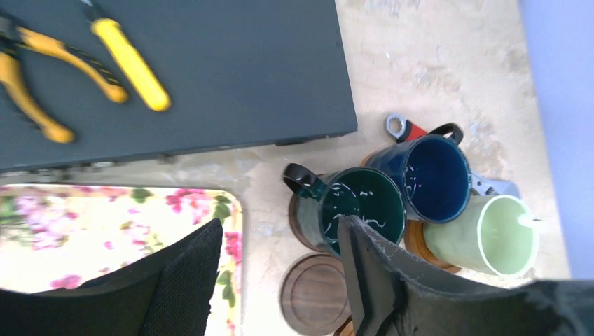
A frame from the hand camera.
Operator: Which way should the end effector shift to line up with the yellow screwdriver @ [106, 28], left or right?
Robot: Left
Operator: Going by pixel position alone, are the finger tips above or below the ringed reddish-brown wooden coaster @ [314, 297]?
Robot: Above
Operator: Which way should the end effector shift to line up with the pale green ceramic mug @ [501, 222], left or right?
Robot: Right
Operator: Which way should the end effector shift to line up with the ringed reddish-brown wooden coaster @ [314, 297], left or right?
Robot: Right
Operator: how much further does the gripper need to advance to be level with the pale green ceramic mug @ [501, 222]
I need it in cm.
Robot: 11.3 centimetres
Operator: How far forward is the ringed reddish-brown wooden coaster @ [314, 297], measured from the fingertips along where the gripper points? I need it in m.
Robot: 0.040 metres
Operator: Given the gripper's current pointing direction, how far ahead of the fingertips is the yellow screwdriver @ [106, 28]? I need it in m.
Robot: 0.169 metres
